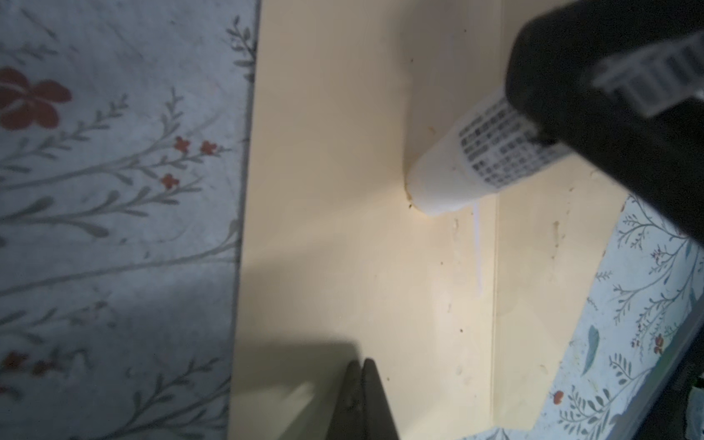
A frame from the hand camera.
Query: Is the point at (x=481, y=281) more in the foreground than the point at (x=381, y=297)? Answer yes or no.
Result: no
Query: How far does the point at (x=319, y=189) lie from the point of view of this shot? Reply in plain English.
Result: The distance from the camera to the point at (x=319, y=189) is 0.09 m.
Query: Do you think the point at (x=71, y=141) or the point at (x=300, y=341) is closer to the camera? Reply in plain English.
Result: Looking at the point at (x=71, y=141) and the point at (x=300, y=341), what sits nearer the lens is the point at (x=71, y=141).
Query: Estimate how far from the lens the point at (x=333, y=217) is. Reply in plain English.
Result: The estimated depth of the point at (x=333, y=217) from the camera is 0.10 m.
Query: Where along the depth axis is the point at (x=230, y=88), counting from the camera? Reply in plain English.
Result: Relative to the camera, the point at (x=230, y=88) sits at a depth of 0.08 m.
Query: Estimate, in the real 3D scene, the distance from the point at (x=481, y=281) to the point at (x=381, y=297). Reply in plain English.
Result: A string stretched from the point at (x=481, y=281) to the point at (x=381, y=297) would measure 0.05 m.
